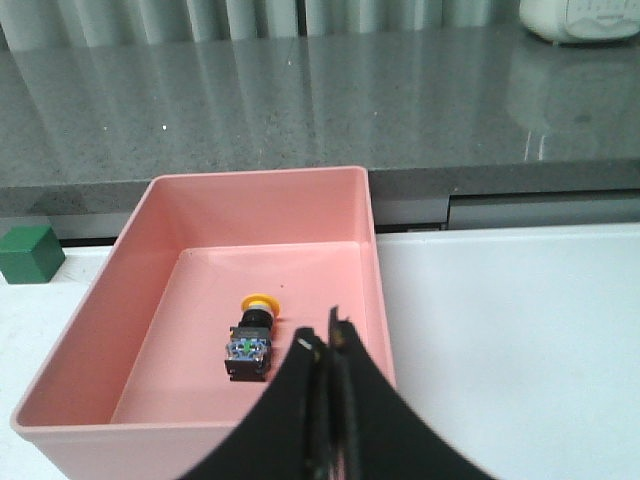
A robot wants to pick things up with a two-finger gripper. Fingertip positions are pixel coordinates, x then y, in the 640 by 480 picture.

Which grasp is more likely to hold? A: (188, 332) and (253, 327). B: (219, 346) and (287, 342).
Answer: B

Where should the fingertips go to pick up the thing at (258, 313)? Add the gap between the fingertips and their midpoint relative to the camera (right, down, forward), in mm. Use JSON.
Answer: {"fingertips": [[223, 342], [284, 345]], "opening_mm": 58, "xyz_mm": [-59, 108, 461]}

